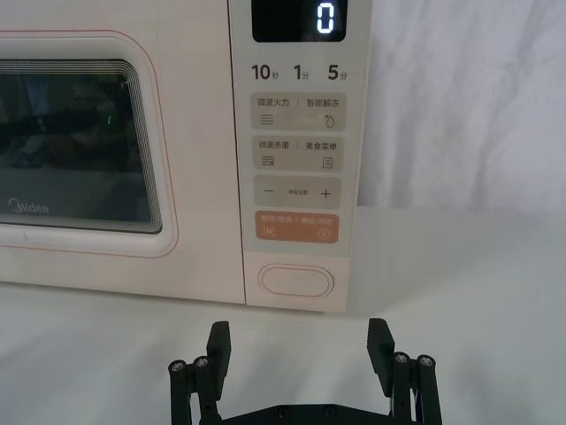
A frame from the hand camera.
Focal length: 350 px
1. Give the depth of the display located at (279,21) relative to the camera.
roughly 191 mm
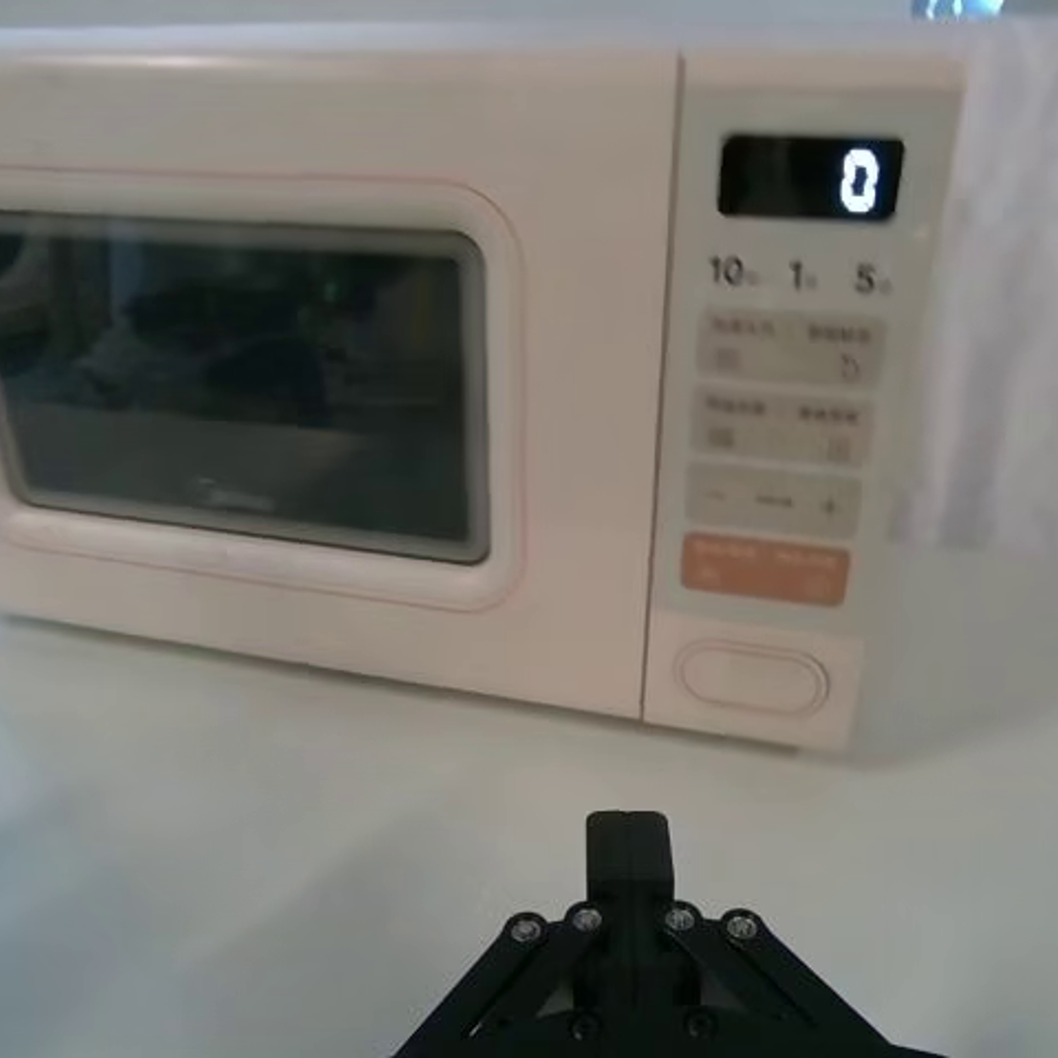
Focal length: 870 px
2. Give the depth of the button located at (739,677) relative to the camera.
roughly 327 mm
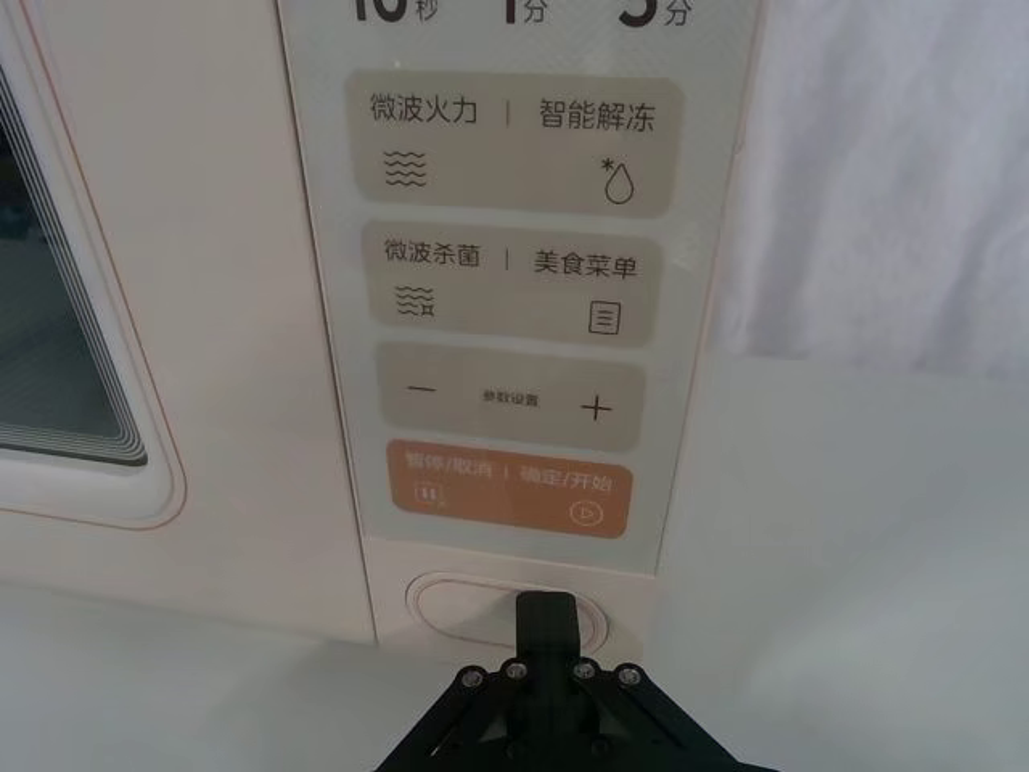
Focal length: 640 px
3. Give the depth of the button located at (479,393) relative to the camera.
roughly 138 mm
